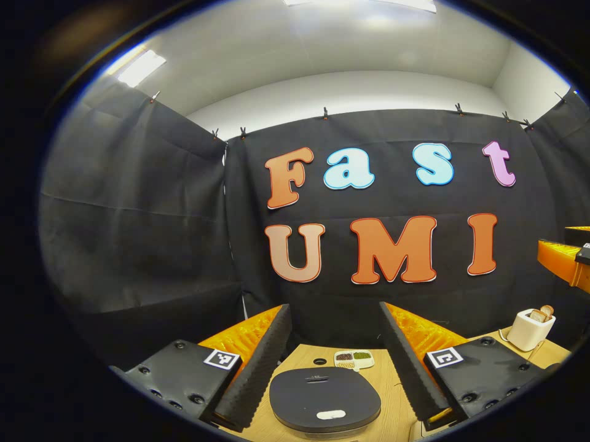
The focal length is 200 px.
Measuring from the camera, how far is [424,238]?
621 mm

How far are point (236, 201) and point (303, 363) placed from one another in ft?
3.272

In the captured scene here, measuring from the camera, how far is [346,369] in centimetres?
31.3

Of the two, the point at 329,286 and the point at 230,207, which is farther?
the point at 230,207

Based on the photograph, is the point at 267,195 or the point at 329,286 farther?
the point at 267,195

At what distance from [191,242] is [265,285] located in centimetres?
47.2

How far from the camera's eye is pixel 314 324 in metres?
0.807

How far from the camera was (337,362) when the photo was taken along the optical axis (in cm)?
56.7

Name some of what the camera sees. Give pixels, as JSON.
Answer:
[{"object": "wooden table", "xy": [385, 387]}]

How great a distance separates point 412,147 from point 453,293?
74.4 centimetres

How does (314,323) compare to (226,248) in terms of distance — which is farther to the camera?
(226,248)

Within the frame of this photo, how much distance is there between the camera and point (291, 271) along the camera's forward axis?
88.9 cm

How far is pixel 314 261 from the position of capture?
0.832 metres

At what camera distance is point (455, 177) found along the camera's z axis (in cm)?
60.1

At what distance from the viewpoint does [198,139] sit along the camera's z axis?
101.1 cm

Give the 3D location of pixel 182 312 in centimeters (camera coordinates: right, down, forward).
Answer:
(-48.4, 41.5, 63.4)

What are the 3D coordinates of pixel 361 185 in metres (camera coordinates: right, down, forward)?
(0.280, -0.176, 0.788)

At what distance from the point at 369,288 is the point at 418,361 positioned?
2.364 ft
